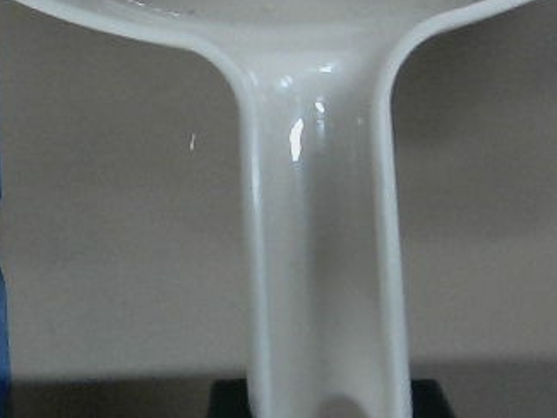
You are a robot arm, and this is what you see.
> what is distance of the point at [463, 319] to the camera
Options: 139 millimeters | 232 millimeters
232 millimeters
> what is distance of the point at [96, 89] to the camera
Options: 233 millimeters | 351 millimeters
233 millimeters
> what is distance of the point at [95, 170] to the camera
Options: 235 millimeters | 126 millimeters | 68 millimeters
235 millimeters
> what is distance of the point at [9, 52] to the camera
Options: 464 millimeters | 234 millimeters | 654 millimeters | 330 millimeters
234 millimeters
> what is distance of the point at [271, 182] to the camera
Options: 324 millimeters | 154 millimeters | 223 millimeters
154 millimeters
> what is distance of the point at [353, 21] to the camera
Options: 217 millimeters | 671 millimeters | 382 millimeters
217 millimeters
